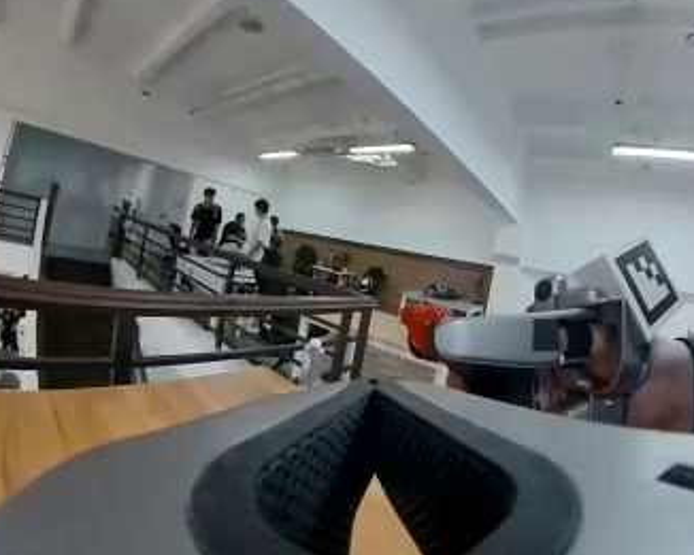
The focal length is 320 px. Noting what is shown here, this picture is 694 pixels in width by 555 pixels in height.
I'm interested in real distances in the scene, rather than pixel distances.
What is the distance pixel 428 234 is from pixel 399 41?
135.95 inches

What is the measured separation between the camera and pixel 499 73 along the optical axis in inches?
94.41

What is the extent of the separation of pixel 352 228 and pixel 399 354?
3826 mm

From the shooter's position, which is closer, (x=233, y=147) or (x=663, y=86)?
(x=663, y=86)

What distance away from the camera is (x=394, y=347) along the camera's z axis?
5.696ft

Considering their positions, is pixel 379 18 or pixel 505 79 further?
pixel 505 79

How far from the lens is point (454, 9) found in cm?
166.3

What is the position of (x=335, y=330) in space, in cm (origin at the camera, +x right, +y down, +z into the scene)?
(-6.9, 30.8, 188.4)

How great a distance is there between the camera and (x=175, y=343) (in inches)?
101.49

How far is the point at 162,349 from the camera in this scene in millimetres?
2425

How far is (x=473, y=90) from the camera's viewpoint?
82.62 inches

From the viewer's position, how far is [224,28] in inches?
109.95

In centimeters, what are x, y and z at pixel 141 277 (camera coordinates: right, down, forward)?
(-275.0, 6.4, 403.6)

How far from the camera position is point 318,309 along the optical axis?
53.60 inches

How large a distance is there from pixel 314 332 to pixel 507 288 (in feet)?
9.566

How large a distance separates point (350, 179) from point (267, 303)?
180.89 inches

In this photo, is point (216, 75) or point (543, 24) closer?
point (543, 24)

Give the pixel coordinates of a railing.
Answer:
(20, 303)
